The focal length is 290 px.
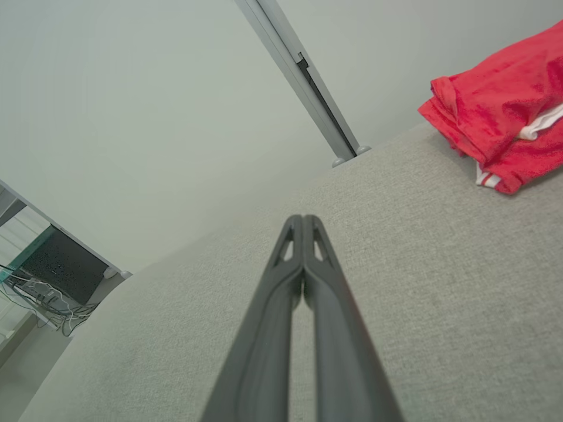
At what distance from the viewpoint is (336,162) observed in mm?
738

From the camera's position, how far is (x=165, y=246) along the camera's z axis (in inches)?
42.10

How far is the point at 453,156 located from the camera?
279 millimetres

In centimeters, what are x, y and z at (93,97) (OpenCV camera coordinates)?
(-47.8, -29.1, 75.3)

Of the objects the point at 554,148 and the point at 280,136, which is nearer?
the point at 554,148

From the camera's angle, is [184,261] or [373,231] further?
[184,261]

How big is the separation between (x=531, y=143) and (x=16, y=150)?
1234 mm

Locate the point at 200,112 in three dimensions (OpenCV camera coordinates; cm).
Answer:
(-19.9, -24.7, 72.7)

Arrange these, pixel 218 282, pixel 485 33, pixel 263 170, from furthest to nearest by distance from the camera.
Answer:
pixel 263 170, pixel 485 33, pixel 218 282

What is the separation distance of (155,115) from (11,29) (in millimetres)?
373

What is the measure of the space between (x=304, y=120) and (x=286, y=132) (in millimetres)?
54

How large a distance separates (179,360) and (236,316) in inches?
3.08

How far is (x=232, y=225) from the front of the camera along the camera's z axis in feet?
1.680

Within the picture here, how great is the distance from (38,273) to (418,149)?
2.220 metres

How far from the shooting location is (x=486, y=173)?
0.727 ft

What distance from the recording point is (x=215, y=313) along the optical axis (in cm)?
32.9

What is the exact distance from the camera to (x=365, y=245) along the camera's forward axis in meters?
0.260

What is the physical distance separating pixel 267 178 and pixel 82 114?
0.516 metres

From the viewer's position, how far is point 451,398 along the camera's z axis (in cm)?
14.4

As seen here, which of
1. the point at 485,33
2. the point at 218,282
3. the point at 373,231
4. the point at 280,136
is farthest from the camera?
the point at 280,136

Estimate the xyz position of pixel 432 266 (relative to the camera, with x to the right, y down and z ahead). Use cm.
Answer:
(11.1, 4.1, 20.2)

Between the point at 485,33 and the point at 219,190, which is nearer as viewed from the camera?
the point at 485,33

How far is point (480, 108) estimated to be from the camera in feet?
0.757
